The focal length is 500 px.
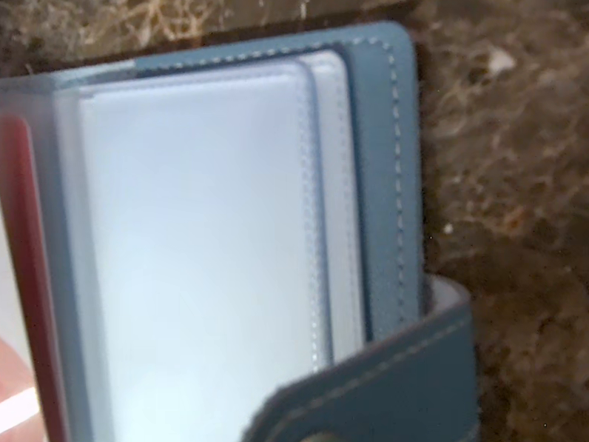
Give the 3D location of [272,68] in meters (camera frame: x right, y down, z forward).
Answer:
(-0.004, -0.025, 0.088)

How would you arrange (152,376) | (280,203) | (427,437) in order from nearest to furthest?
(427,437) → (280,203) → (152,376)

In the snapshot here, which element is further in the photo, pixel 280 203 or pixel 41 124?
pixel 41 124

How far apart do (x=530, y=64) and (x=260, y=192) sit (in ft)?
0.17

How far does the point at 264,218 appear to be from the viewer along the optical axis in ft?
0.31

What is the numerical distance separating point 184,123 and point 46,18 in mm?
52

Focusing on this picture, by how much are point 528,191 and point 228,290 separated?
5.8 centimetres

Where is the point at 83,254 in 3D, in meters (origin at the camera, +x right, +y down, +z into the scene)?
(-0.045, 0.007, 0.114)

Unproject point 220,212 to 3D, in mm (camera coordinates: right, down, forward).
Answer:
(-14, -2, 97)

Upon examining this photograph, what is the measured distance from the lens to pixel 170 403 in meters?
0.11

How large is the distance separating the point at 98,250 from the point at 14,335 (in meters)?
0.03

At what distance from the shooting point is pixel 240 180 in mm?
94

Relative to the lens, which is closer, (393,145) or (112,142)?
(393,145)

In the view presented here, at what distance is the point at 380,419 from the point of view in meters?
0.06

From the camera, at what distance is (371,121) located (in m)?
0.08

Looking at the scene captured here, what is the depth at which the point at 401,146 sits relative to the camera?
0.273ft

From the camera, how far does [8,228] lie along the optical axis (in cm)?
11.8

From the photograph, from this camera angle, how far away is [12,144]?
4.56 inches

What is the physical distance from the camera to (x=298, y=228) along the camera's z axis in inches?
3.57

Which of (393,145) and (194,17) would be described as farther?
(194,17)

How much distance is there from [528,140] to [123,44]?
87 mm

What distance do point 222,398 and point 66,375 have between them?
4.3cm

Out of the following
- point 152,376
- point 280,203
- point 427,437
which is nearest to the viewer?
point 427,437
